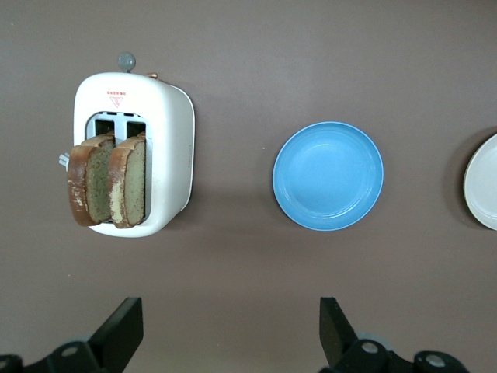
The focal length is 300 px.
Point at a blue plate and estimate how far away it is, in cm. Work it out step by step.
Pixel: (328, 176)
Edges: (272, 176), (384, 176)
Apparent size = 384 - 272 = 112 px
Real size: about 19.9 cm
Distance = focal length * real size / apparent size = 300 * 19.9 / 112 = 53.3 cm
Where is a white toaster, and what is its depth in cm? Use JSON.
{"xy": [172, 125], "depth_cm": 40.8}
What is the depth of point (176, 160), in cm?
43.4
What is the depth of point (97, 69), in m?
0.528
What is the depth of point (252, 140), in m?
0.550
